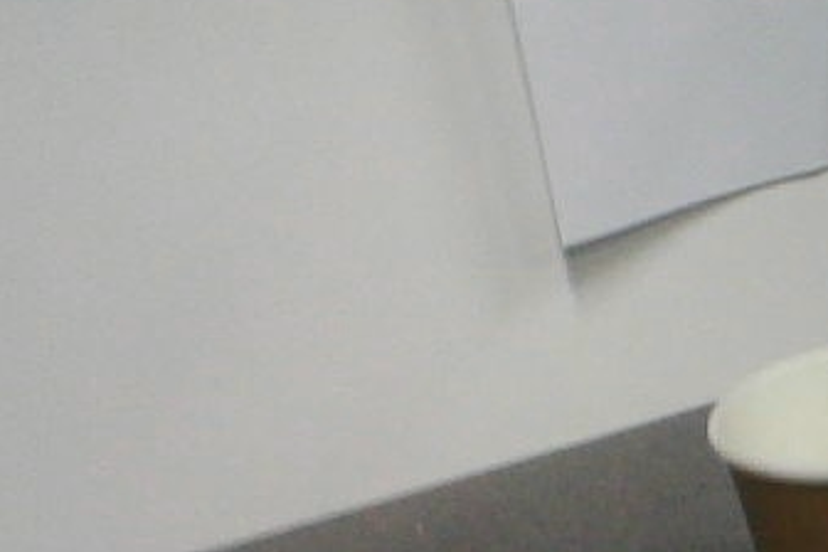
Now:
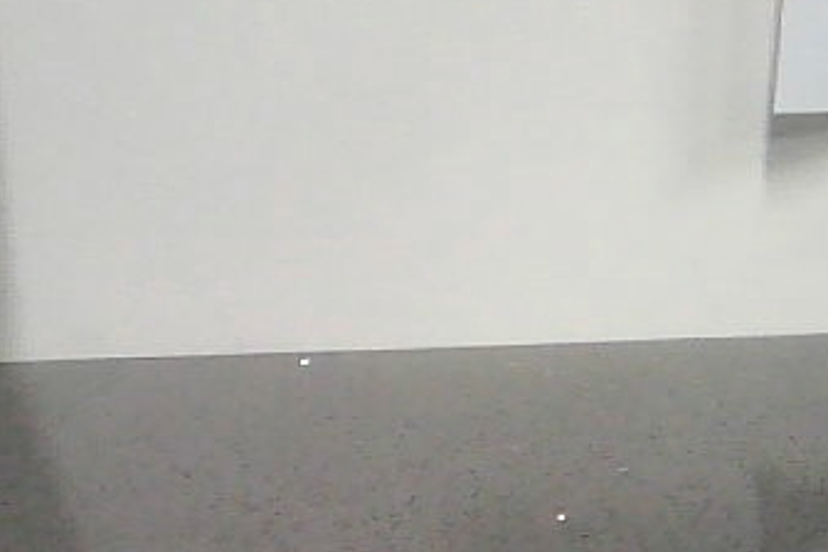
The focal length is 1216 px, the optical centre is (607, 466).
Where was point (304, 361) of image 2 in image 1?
out of view
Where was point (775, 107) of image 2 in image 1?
[563, 239]
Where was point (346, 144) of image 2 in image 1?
[168, 361]
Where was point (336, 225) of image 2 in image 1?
[178, 437]
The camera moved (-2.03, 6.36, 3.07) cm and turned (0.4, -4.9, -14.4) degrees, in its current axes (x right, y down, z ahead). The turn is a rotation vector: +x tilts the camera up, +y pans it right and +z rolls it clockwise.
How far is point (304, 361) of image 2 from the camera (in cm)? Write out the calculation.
Match in image 1: out of view, so can't triangulate
Estimated depth ≈ 62.4 cm
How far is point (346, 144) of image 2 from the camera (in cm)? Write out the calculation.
Match in image 1: (168, 361)
Lens distortion: small
Without the rotation = (168, 361) rotated by (-0.4, 4.9, 14.4) degrees = (319, 282)
Shift in y = 282 - 144 = 138 px
Pixels from centre = 282 - 466 = -184 px
Depth = (focal length * move down - pixels from centre * move ahead) / shift = (1216 * 6.36 - (-184) * 3.07) / 138 = (7733.76 - (-564.88)) / 138 = 8298.64 / 138 = 60.1 cm
